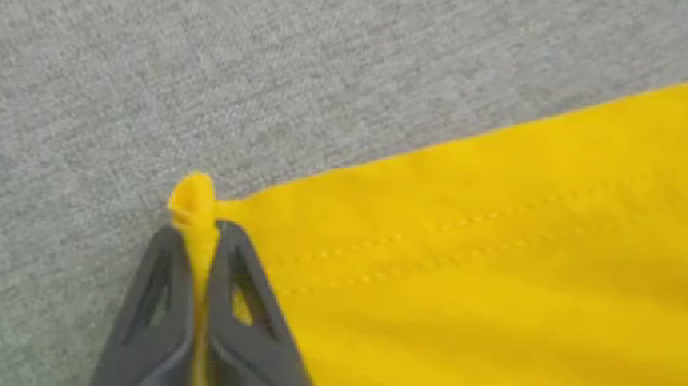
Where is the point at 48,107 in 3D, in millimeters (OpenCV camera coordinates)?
(-47, -14, 98)

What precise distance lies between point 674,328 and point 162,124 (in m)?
0.09

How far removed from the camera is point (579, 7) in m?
0.13

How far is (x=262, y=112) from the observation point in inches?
4.18

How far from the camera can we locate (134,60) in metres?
0.10

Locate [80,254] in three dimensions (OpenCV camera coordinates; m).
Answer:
(-0.038, 0.009, 0.090)

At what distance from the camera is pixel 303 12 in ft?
0.38

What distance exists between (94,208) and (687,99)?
0.10m

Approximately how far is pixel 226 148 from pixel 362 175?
0.87 inches

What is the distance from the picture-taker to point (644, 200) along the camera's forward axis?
0.396ft

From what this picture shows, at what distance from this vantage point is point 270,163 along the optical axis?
4.08 inches

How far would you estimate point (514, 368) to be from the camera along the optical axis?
0.11 m

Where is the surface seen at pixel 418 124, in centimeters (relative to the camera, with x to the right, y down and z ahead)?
(1.1, -1.1, 11.3)

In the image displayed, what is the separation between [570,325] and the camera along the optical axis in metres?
0.11

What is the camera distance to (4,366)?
0.08m
